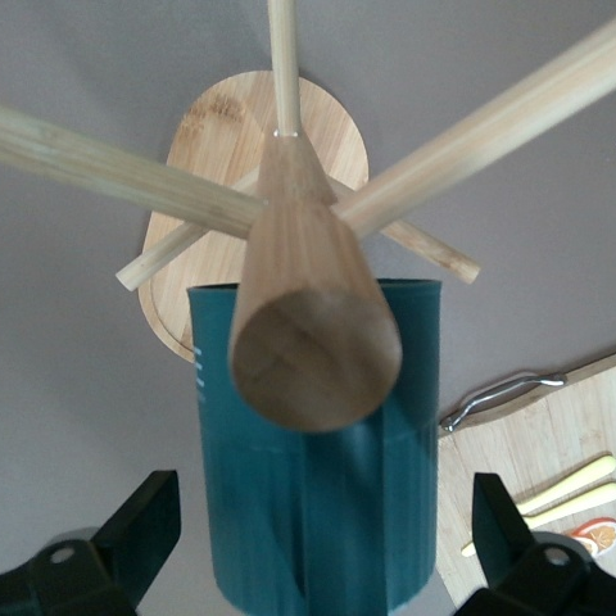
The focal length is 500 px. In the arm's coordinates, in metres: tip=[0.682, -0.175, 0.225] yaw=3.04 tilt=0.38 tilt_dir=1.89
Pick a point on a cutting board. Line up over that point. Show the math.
Cutting board: at (551, 430)
Going straight down, the gripper lands at: (292, 270)
Offset right in the picture ~ 0.225 m
Offset up in the picture ~ -0.169 m
Picture right, in the arm's axes = (cos(yaw), sin(yaw)) = (cos(3.04), sin(3.04)) = (-0.995, 0.101)
Picture up, in the arm's axes = (-sin(yaw), cos(yaw)) = (-0.101, -0.995)
Move = offset right * picture right + offset up * picture up = 0.225 * (-0.995, 0.101) + (-0.169) * (-0.101, -0.995) = (-0.207, 0.191) m
New position = tip + move = (0.682, -0.175) + (-0.207, 0.191) = (0.475, 0.016) m
Length of the move = sqrt((-0.207)**2 + 0.191**2) = 0.282 m
Lined up already (within 0.02 m)? 0.282 >= 0.02, so no
